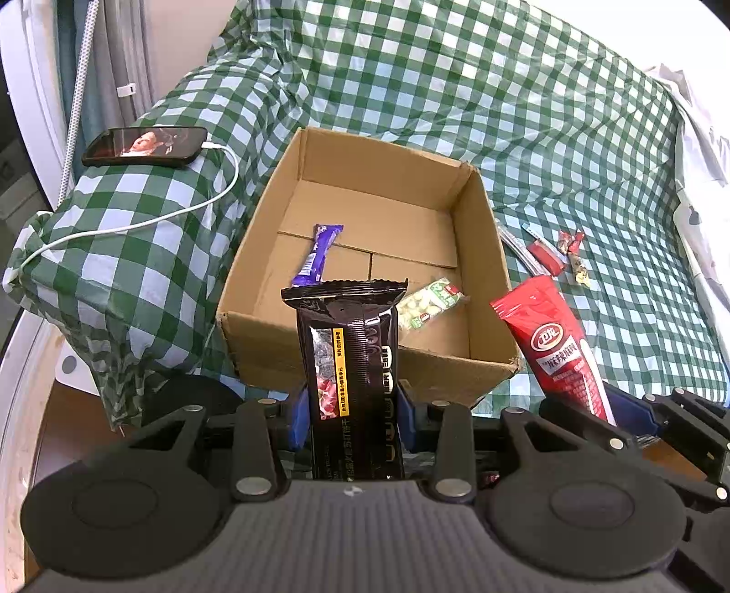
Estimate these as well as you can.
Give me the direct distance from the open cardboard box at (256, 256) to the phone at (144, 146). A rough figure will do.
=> Approx. 20 centimeters.
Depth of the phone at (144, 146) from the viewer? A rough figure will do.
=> Approx. 32 centimeters.
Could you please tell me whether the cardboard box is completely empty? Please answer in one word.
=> No
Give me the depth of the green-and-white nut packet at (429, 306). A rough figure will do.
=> Approx. 40 centimeters.
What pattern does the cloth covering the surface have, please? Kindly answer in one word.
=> Checkered
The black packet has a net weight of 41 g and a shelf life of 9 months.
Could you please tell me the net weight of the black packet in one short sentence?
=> The black packet has a net weight of 41 g.
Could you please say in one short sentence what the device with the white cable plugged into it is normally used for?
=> It is normally used for making calls, sending messages and viewing media.
